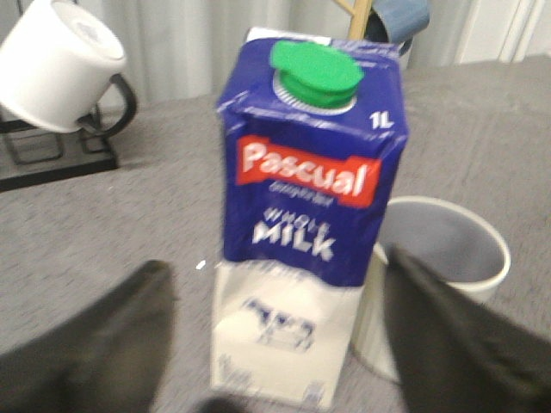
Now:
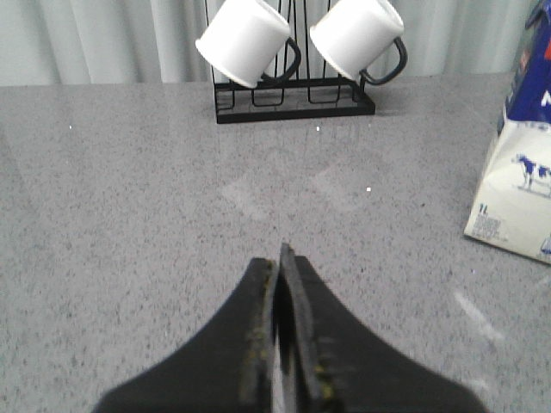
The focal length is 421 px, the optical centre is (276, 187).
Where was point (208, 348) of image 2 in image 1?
on the gripper
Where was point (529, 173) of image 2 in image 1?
[267, 320]
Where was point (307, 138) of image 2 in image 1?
[7, 230]
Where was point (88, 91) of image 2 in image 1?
out of view
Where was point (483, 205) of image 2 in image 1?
[225, 355]
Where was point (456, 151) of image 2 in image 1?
[217, 215]
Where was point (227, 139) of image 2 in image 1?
out of view
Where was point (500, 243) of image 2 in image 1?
[258, 394]
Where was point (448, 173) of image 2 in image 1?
[205, 259]
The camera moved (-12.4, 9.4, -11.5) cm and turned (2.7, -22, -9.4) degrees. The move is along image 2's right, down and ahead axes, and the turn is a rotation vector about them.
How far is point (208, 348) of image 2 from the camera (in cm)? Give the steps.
In image 1: it moves with the camera, so can't triangulate
Depth ≈ 7.1 cm
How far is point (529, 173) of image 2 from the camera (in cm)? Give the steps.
In image 1: (267, 320)
Lens distortion: small
Without the rotation = (267, 320) rotated by (-2.7, 22, 9.4) degrees = (410, 361)
Shift in y = 361 − 173 = 188 px
Pixels from centre = 361 − 187 = 174 px
Depth = (focal length × move down − pixels from centre × move ahead) / shift = (421 × 9.4 − 174 × (-11.5)) / 188 = (3957.4 − (-2001)) / 188 = 5958.4 / 188 = 31.7 cm
